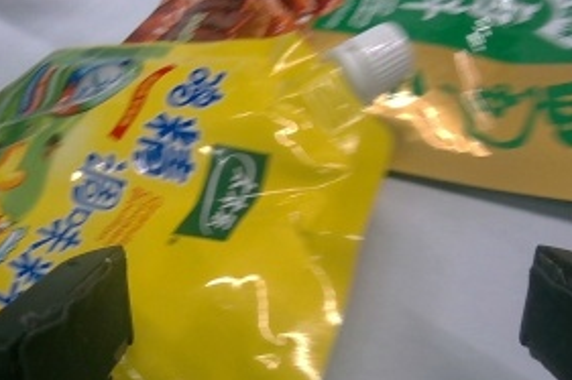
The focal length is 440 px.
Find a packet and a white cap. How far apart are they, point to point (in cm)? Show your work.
Packet: pixel (194, 153), depth: about 14.3 cm
White cap: pixel (373, 59), depth: about 14.7 cm
Gap across the image: about 6.7 cm
Depth gap = 14.7 - 14.3 = 0.4 cm
Distance = sqrt(gap across the image^2 + depth gap^2) = sqrt(6.7^2 + 0.4^2) = 6.7 cm
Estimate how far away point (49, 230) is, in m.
0.143
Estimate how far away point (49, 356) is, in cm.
6.5
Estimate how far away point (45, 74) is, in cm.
18.9
